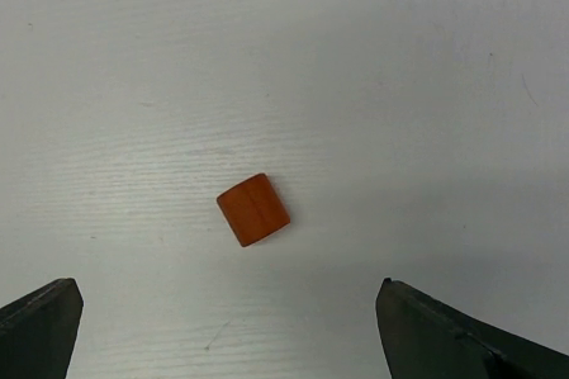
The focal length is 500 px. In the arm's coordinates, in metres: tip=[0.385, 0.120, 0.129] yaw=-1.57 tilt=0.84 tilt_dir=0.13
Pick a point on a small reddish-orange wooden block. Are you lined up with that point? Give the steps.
Small reddish-orange wooden block: pixel (252, 209)
Spot straight below the gripper: (262, 253)
Offset right in the picture ≈ -0.002 m
Offset up in the picture ≈ 0.024 m
Picture right, in the arm's axes = (cos(yaw), sin(yaw)) = (cos(-1.57), sin(-1.57)) = (0.001, -1.000)
Picture up, in the arm's axes = (-sin(yaw), cos(yaw)) = (1.000, 0.001)
Move = offset right × picture right + offset up × picture up = -0.002 × (0.001, -1.000) + 0.024 × (1.000, 0.001) = (0.024, 0.002) m
New position = tip + move = (0.385, 0.120) + (0.024, 0.002) = (0.409, 0.122) m
Distance to move = √(0.024² + 0.002²) = 0.024 m
Lined up (within 0.02 m)? 0.024 ≥ 0.02, so no
